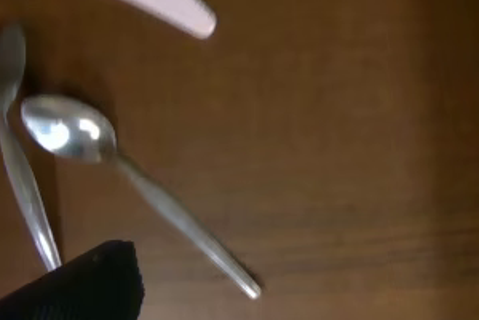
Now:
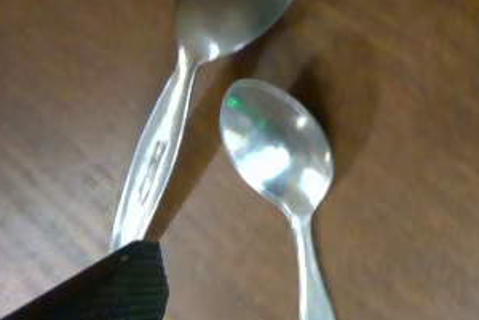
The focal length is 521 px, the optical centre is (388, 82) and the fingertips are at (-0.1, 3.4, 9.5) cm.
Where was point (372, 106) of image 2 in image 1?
[104, 84]
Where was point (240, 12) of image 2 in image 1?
[6, 82]
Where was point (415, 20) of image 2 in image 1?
[93, 33]
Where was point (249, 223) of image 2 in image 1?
[96, 186]
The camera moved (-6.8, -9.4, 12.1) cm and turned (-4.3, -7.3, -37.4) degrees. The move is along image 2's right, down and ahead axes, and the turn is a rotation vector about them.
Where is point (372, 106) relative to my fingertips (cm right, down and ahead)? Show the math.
Same point in image 1: (104, 84)
Lens distortion: small
Corrected for the turn = (104, 84) rotated by (4.3, 7.3, 37.4) degrees = (243, -98)
Disparity in y = -98 - 106 = -204 px
Pixels from centre = -98 - 82 = -180 px
Depth = (focal length * move down - pixels from centre * move ahead) / disparity = (521 * (-9.4) - (-180) * 12.1) / (-204) = (-4897.4 - (-2178)) / (-204) = -2719.4 / (-204) = 13.3 cm
Right of the camera = (x - centre x) * depth / focal length = (372 - 388) * 13.3 / 521 = -0.4 cm
Down from the camera = (y - centre y) * depth / focal length = (106 - 82) * 13.3 / 521 = 0.6 cm
From the fingertips = (right, down, depth) - fingertips = (-0.4, 0.6, 13.3) - (-0.1, 3.4, 9.5) = (-0.3, -2.8, 3.8) cm
Is that point where the fingertips would close? no
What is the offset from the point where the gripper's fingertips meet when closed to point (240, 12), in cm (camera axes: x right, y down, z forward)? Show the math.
Same point in image 1: (6, 82)
Lens distortion: small
Corrected for the turn = (6, 82) rotated by (4.3, 7.3, 37.4) degrees = (174, -153)
Disparity in y = -153 - 12 = -165 px
Pixels from centre = -153 - 82 = -235 px
Depth = (focal length * move down - pixels from centre * move ahead) / disparity = (521 * (-9.4) - (-235) * 12.1) / (-165) = (-4897.4 - (-2843.5)) / (-165) = -2053.9 / (-165) = 12.4 cm
Right of the camera = (x - centre x) * depth / focal length = (240 - 388) * 12.4 / 521 = -3.5 cm
Down from the camera = (y - centre y) * depth / focal length = (12 - 82) * 12.4 / 521 = -1.7 cm
From the fingertips = (right, down, depth) - fingertips = (-3.5, -1.7, 12.4) - (-0.1, 3.4, 9.5) = (-3.4, -5.1, 2.9) cm
Is that point where the fingertips would close? no
